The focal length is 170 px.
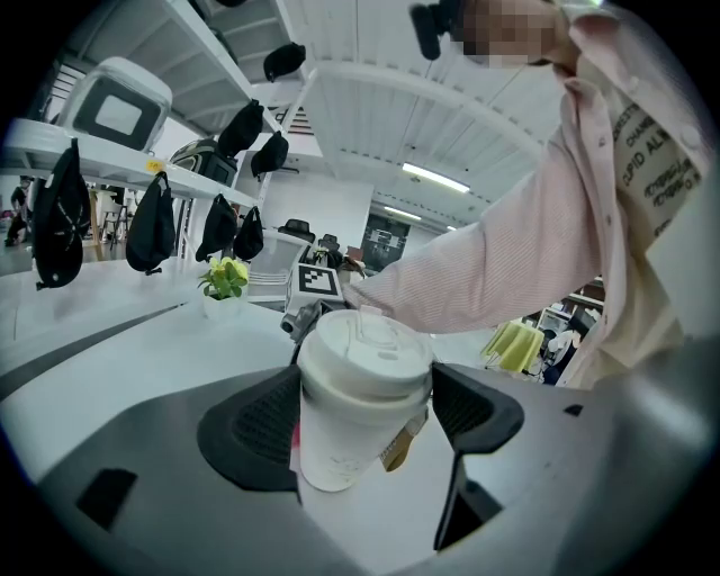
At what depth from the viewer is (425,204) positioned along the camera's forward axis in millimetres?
4813

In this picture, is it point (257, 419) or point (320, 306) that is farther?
point (320, 306)

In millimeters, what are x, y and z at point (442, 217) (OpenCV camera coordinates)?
(2457, -2128, 4919)

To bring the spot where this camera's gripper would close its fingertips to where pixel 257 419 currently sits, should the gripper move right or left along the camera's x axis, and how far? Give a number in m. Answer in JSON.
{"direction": "left", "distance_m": 0.048}

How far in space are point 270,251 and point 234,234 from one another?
0.464 metres

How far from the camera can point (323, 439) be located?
0.080m

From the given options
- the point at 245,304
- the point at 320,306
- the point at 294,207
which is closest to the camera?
the point at 320,306

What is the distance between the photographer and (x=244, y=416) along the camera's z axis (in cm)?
4.2

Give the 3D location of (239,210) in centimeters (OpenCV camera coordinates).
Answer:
(-317.4, -186.3, 351.6)

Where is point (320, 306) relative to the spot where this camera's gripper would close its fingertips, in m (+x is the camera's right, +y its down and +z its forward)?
(-0.061, -0.028, 0.085)

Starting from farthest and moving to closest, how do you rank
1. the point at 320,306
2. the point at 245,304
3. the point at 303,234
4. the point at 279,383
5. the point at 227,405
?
the point at 303,234 > the point at 245,304 > the point at 320,306 > the point at 279,383 > the point at 227,405

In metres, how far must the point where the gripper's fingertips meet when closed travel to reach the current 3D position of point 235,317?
0.447

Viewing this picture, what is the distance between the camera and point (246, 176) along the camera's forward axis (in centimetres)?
388.1

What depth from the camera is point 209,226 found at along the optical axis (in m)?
0.457

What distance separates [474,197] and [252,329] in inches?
185.68

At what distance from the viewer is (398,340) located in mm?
92

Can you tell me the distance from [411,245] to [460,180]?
2368mm

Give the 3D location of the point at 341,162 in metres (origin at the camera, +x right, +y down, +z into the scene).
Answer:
(-0.581, -3.008, 3.637)

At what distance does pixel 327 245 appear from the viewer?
389.1 cm

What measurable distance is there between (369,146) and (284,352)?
12.363ft

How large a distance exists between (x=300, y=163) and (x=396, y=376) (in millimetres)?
5432

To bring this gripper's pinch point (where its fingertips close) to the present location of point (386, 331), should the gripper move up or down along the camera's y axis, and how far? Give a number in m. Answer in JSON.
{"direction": "up", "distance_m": 0.026}

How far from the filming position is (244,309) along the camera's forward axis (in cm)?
43.8

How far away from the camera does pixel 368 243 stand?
193.33 inches

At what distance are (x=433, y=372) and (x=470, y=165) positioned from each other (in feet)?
11.960

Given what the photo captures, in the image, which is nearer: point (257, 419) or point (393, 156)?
point (257, 419)

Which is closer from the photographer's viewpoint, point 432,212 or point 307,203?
point 307,203
